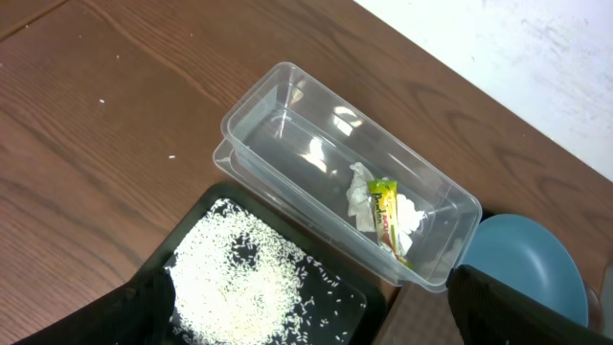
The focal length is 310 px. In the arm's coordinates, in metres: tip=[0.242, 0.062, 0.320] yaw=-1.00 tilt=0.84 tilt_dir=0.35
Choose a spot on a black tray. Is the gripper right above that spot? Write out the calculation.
Black tray: at (358, 320)
Where the gripper would land: (246, 288)
Gap right in the image ≈ 0.148 m
Gap up in the image ≈ -0.039 m
Image right, in the arm's axes = (cos(yaw), sin(yaw)) = (cos(-1.00), sin(-1.00)) = (0.540, -0.841)
Image up, in the arm's axes = (-sin(yaw), cos(yaw)) = (0.841, 0.540)
Move = gap right × image right + gap up × image up = 0.148 × (0.540, -0.841) + (-0.039) × (0.841, 0.540) = (0.047, -0.146) m
Goal = tip + move = (0.242, 0.062) + (0.047, -0.146) = (0.289, -0.084) m
Length of the move = √(0.047² + (-0.146)²) = 0.153 m
Lined up (within 0.02 m)? 0.153 ≥ 0.02, so no
